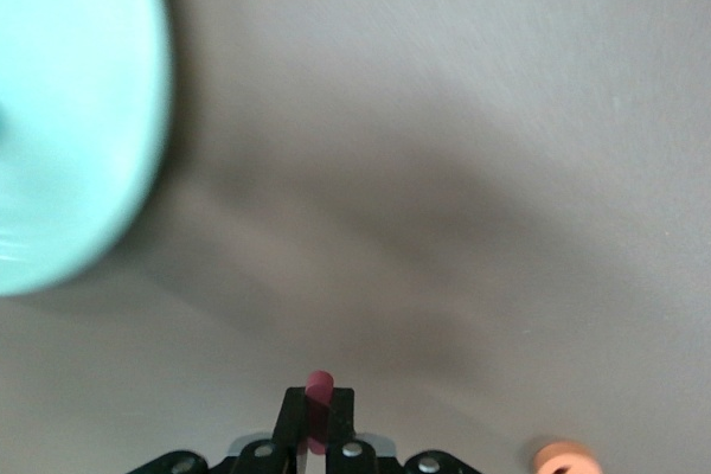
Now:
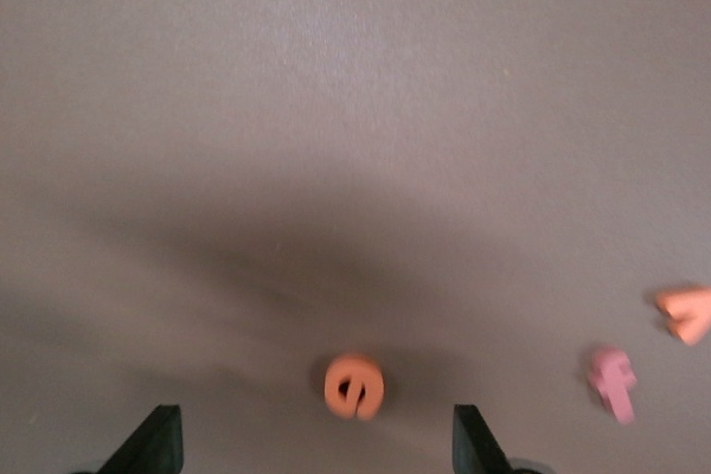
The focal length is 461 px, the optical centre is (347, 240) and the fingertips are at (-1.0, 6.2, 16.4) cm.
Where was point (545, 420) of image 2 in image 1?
out of view
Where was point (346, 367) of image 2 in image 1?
[568, 458]
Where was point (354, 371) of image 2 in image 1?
[575, 463]
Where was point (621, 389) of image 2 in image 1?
out of view
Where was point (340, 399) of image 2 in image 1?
out of view
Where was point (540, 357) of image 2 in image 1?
out of view
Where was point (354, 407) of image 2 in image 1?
out of view
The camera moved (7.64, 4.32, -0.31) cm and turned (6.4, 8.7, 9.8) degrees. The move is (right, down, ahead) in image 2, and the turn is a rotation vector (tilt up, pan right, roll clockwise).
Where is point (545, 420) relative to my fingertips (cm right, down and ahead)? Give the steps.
Same point in image 1: out of view, so can't triangulate
Estimated depth ≈ 21.2 cm
Right of the camera = (x - centre x) × depth / focal length = (545 - 347) × 21.2 / 461 = 9.1 cm
Down from the camera = (y - centre y) × depth / focal length = (420 - 240) × 21.2 / 461 = 8.3 cm
From the fingertips = (right, down, depth) - fingertips = (9.1, 8.3, 21.2) - (-1.0, 6.2, 16.4) = (10.1, 2.1, 4.8) cm
Between the fingers? no
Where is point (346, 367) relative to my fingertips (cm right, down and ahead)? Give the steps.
Same point in image 1: (568, 458)
Lens distortion: small
Without the rotation = (568, 458) rotated by (-6.4, -8.7, -9.8) degrees = (534, 472)
Disparity in x = 534 - 346 = 188 px
Pixels from centre = 534 - 347 = 187 px
Depth = (focal length × move right - pixels from centre × move ahead) / disparity = (461 × 7.64 - 187 × (-0.31)) / 188 = (3522.04 - (-57.97)) / 188 = 3580.01 / 188 = 19.0 cm
Right of the camera = (x - centre x) × depth / focal length = (346 - 347) × 19.0 / 461 = 0.0 cm
Down from the camera = (y - centre y) × depth / focal length = (367 - 240) × 19.0 / 461 = 5.2 cm
From the fingertips = (right, down, depth) - fingertips = (0.0, 5.2, 19.0) - (-1.0, 6.2, 16.4) = (1.0, -1.0, 2.6) cm
Between the fingers? no
